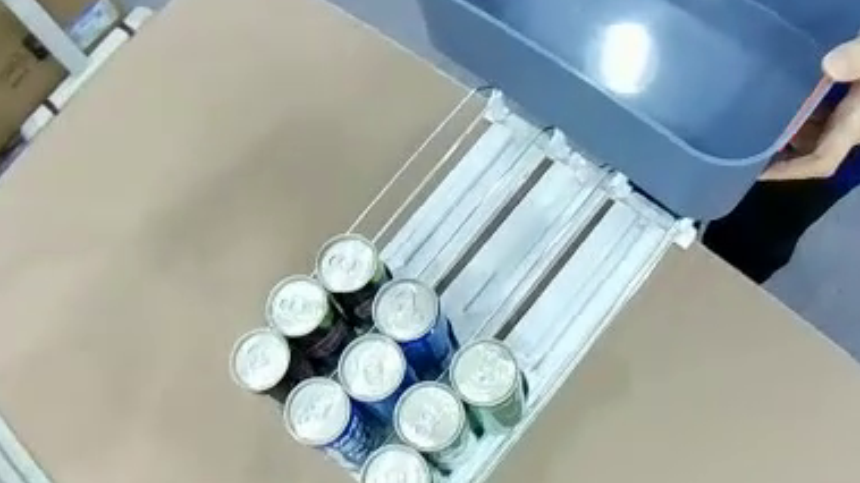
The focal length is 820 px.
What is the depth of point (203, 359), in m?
0.794
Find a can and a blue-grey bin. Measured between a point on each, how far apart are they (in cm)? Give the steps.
Can: pixel (321, 416), depth ≈ 60.6 cm
Blue-grey bin: pixel (650, 12), depth ≈ 56.0 cm
Gap in the image plane ≈ 38.6 cm
Depth gap = 60.6 - 56.0 = 4.6 cm
Distance = √(gap in the image plane² + depth gap²) = √(38.6² + 4.6²) = 38.9 cm
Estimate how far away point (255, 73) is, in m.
0.895
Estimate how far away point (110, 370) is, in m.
0.808
